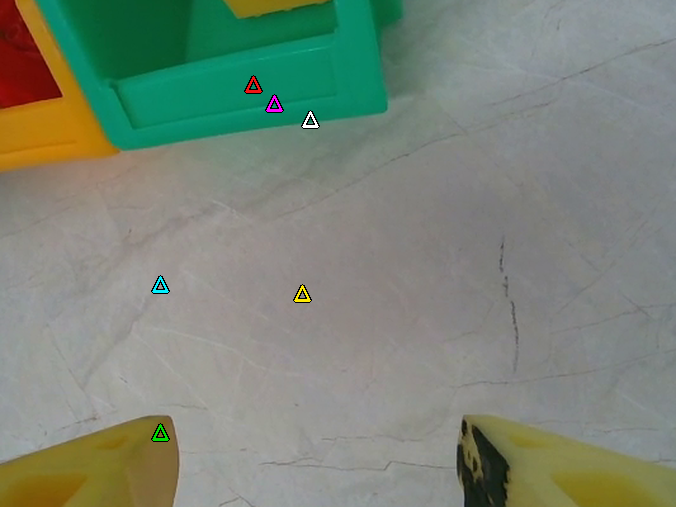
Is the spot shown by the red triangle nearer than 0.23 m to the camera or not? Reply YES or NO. YES.
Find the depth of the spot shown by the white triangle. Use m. Approx. 0.182 m.
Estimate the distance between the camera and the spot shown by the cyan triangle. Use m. Approx. 0.224 m.
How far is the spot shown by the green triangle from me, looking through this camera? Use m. Approx. 0.083 m.
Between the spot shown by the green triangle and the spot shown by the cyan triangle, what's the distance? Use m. Approx. 0.151 m.
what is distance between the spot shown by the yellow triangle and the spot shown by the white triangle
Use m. Approx. 0.067 m.
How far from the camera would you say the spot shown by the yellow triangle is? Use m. Approx. 0.198 m.
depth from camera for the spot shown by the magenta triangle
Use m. Approx. 0.180 m.
